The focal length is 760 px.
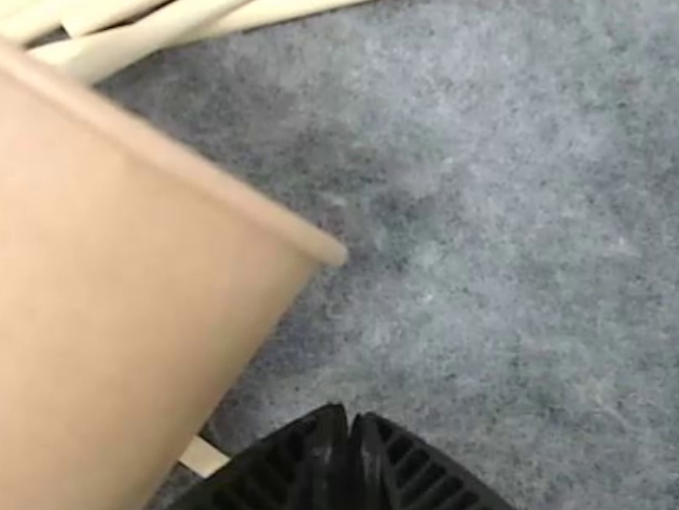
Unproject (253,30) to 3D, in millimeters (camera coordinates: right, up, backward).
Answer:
(-18, 46, -164)

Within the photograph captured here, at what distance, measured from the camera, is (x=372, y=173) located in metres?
0.159

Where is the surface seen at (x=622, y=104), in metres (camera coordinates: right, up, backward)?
(0.062, 0.033, -0.167)

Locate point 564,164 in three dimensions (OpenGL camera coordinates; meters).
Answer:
(0.048, 0.019, -0.163)

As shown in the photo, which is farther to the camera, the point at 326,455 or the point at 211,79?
the point at 211,79

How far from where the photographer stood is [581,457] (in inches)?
5.96

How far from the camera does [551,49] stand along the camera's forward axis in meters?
0.168

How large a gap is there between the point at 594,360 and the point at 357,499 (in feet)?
0.217

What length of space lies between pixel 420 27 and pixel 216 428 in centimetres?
9.4

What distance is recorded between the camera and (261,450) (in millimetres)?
115

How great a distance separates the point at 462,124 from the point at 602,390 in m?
0.063

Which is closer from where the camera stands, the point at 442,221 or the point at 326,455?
the point at 326,455

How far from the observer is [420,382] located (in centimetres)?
15.2

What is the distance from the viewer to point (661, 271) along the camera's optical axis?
160 mm

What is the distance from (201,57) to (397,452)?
0.299ft

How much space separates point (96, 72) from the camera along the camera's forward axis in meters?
0.153

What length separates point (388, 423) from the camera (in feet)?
0.404

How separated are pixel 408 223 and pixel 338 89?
0.032 metres

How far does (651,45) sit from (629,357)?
70 millimetres

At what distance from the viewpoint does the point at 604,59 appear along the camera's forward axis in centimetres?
16.9
